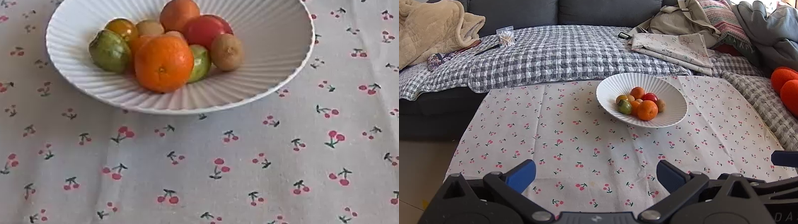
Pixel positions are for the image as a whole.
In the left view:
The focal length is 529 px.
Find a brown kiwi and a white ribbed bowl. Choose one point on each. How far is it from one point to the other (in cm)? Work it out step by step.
Brown kiwi: at (227, 51), depth ≈ 40.0 cm
White ribbed bowl: at (72, 34), depth ≈ 42.1 cm
Difference across the image ≈ 12.7 cm
Depth difference = 42.1 - 40.0 = 2.1 cm
Total distance = √(difference across the image² + depth difference²) = √(12.7² + 2.1²) = 12.9 cm
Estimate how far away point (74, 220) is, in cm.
33.4
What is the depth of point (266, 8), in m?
0.454
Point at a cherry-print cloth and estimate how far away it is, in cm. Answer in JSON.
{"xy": [270, 189], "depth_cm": 34.7}
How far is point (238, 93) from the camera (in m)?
0.376
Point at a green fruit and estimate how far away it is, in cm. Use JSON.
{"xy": [109, 52], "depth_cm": 39.0}
